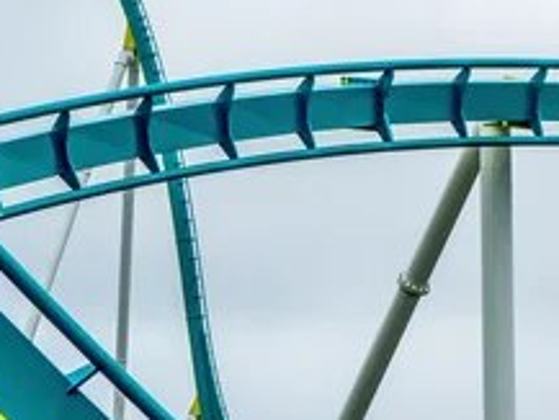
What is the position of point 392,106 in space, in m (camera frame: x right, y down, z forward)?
(1.14, -1.04, 21.63)

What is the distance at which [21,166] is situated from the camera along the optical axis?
2004 centimetres

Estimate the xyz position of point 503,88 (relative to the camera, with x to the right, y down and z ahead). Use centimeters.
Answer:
(230, -125, 2207)

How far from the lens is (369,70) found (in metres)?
21.2

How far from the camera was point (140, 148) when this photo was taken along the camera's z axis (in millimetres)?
20529

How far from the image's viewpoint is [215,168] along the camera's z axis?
2101cm

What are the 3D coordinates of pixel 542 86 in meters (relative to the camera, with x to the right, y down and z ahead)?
(2.73, -1.29, 22.33)

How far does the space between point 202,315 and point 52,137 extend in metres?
16.1

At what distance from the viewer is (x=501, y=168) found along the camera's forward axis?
21.9 m

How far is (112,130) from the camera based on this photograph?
20.5 meters

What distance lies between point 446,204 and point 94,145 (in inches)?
180

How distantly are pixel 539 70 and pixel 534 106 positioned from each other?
0.38 metres

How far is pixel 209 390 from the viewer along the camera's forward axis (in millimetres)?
35975

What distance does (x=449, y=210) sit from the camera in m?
23.3

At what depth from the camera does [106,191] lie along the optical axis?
21.4 metres
